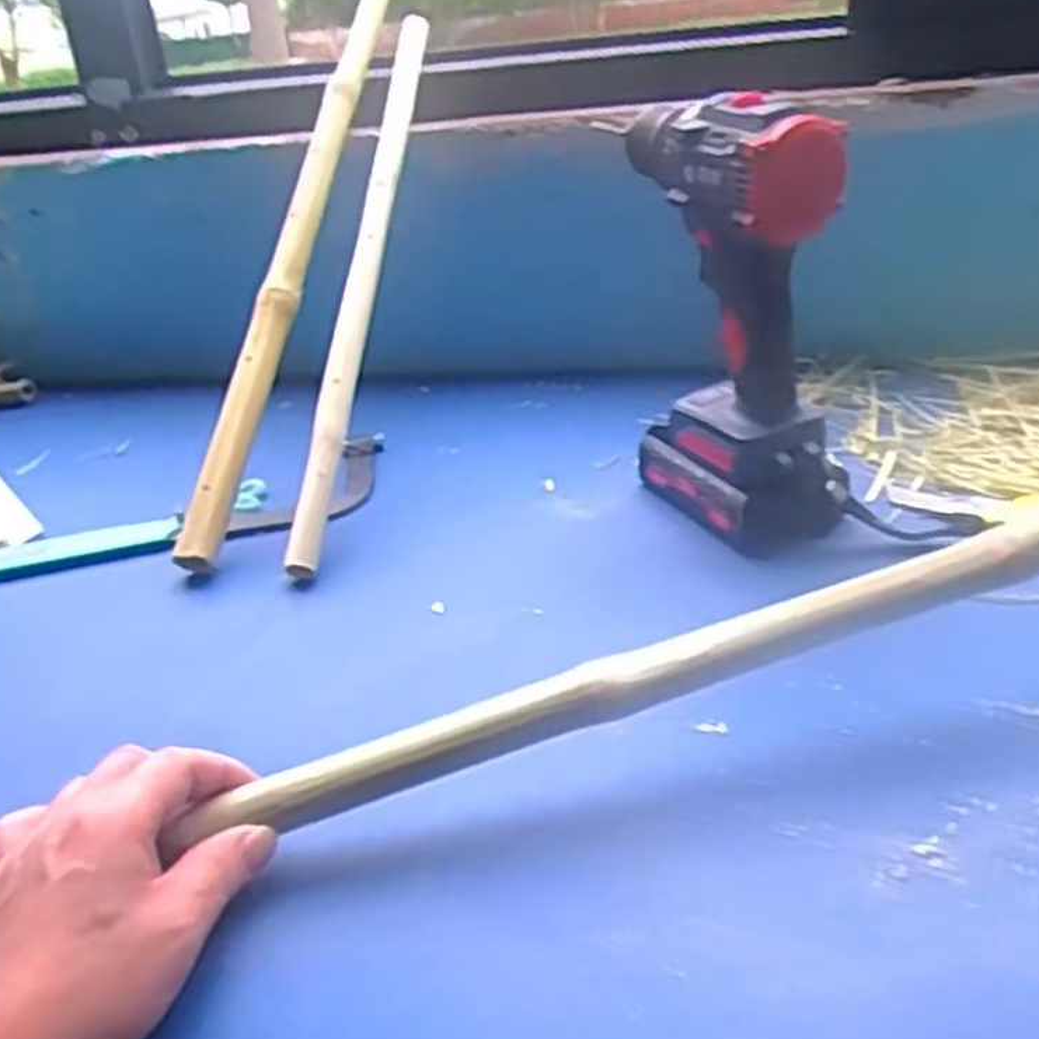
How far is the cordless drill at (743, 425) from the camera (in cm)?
58.0
